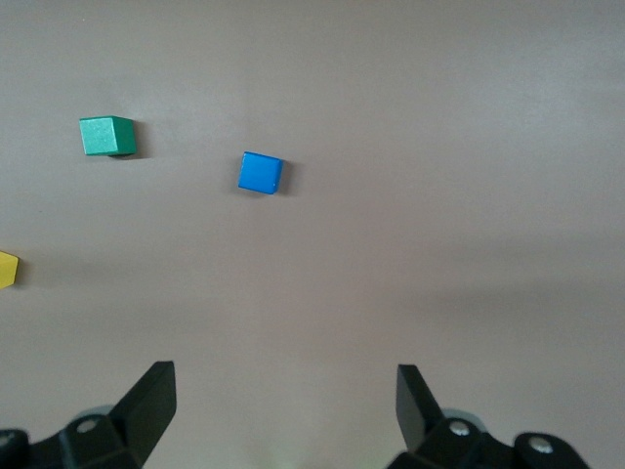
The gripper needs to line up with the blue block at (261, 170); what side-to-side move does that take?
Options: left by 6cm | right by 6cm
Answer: left by 6cm
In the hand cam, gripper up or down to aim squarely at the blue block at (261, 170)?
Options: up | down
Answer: up
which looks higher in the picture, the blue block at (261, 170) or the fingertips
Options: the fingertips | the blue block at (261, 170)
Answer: the blue block at (261, 170)
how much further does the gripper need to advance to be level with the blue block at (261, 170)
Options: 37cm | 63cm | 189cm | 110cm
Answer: 37cm
